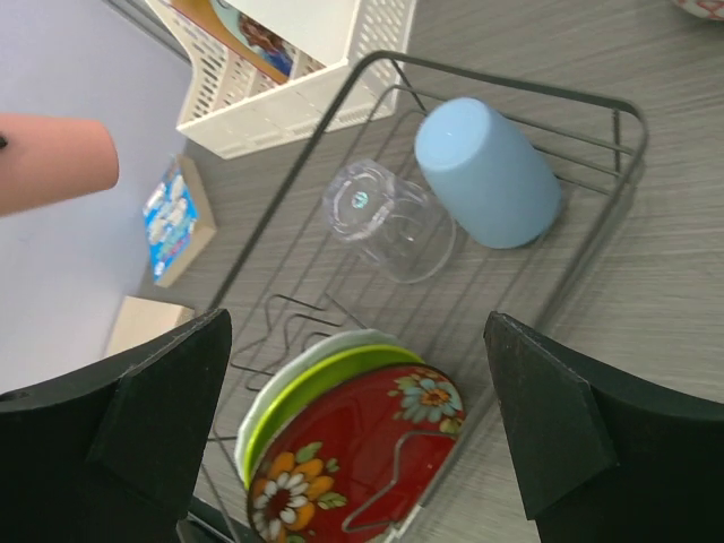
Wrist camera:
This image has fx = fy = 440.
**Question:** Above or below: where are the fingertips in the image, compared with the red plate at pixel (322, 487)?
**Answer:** Above

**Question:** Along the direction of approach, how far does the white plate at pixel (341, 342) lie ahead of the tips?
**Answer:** Approx. 68 millimetres

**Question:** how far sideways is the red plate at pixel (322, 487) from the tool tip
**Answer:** 24 millimetres to the left

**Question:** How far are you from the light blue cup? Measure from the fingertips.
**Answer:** Approx. 159 millimetres

